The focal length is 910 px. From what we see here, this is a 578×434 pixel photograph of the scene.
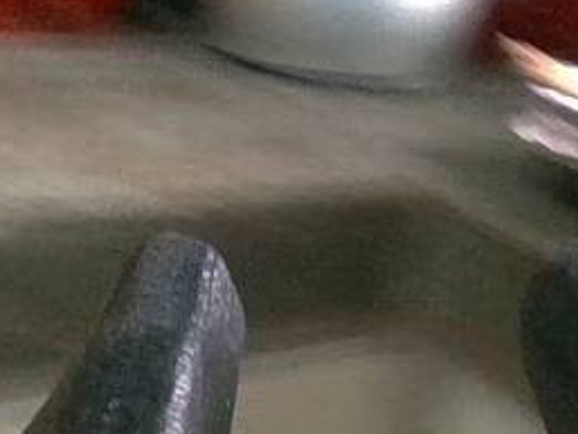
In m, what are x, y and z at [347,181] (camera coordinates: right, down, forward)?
(0.029, -0.018, 0.447)

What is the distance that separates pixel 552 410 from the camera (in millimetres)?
97

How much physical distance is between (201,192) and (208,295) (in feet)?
1.076

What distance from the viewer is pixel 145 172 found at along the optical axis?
431mm

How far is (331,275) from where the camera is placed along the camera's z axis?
45.3 centimetres

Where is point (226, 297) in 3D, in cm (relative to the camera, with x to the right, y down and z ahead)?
(-0.6, 0.8, 9.1)

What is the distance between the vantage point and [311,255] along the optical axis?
442mm

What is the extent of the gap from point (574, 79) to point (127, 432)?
1.380 ft

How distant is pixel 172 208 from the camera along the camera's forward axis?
397 millimetres

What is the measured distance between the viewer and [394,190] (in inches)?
17.78

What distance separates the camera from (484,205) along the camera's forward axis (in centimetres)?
42.8

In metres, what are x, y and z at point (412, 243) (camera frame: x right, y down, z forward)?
(0.064, 0.014, 0.467)

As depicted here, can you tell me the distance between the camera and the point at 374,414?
50.3 centimetres

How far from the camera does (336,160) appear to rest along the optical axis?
479mm
